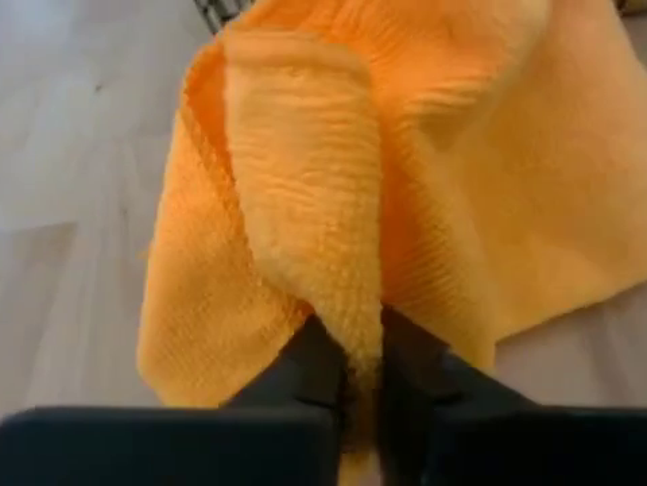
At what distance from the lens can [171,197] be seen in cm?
9.9

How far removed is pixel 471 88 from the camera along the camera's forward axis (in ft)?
0.316

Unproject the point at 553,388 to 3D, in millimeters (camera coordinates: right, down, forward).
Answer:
(67, 43, 129)

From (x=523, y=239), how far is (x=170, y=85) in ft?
0.649

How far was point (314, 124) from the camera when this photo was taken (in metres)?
0.084

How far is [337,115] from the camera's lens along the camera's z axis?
8.4 centimetres

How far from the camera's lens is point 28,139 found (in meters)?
0.231

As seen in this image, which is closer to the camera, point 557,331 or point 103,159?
point 557,331

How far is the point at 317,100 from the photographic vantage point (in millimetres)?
85

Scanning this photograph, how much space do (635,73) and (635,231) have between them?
0.043 metres

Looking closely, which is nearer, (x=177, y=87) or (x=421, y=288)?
(x=421, y=288)

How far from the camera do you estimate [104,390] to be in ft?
0.491

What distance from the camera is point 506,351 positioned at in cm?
13.7

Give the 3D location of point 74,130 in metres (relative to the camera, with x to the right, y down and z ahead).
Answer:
(-0.134, -0.061, 0.229)

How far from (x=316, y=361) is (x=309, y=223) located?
0.026 m

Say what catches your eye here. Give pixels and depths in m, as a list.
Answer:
- orange towel (344, 292): 0.082 m

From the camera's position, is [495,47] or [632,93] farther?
[632,93]
